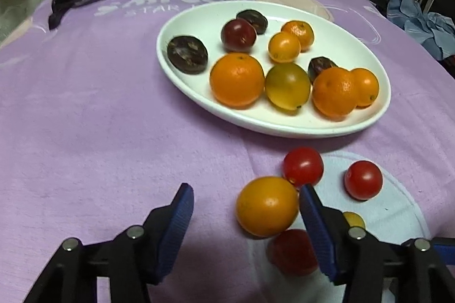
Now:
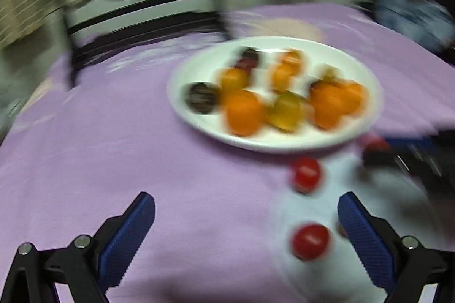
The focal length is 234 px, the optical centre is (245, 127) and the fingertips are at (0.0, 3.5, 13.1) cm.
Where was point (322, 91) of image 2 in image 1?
[328, 71]
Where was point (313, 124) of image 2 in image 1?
[313, 107]
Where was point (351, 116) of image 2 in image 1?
[356, 106]
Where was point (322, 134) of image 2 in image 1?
[322, 121]
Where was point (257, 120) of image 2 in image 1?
[250, 91]
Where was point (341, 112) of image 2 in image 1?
[347, 99]
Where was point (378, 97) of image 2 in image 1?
[385, 91]
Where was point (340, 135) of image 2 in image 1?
[341, 125]
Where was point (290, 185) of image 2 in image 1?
[279, 176]
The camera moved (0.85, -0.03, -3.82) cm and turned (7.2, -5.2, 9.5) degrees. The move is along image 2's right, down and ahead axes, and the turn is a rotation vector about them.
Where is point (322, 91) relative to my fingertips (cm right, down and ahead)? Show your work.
Match in image 1: (328, 71)
Lens distortion: too large to triangulate
Depth by eye ~ 22.6 cm
Right of the camera ~ 7.7 cm
Down from the camera ~ -3.7 cm
From the fingertips = (right, down, depth) - fingertips = (7.7, -3.7, 22.6) - (0.0, 3.5, 13.1) = (7.7, -7.2, 9.5) cm
If I closed now, would that point be between the fingertips? no
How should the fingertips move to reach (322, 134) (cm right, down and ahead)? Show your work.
Match in image 1: (322, 121)
Lens distortion: small
Without the rotation = (322, 121) rotated by (-7.2, 5.2, -9.5) degrees = (347, 136)
Shift in x = 347 - 322 = 25 px
Pixels from centre = 347 - 245 = 102 px
Depth = (focal length * move right - pixels from centre * move ahead) / shift = (234 * 0.85 - 102 * (-3.82)) / 25 = (198.9 - (-389.64)) / 25 = 588.54 / 25 = 23.5 cm
Right of the camera ~ 8.1 cm
Down from the camera ~ 0.7 cm
From the fingertips = (right, down, depth) - fingertips = (8.1, 0.7, 23.5) - (0.0, 3.5, 13.1) = (8.1, -2.8, 10.4) cm
If I closed now, would that point be between the fingertips? no
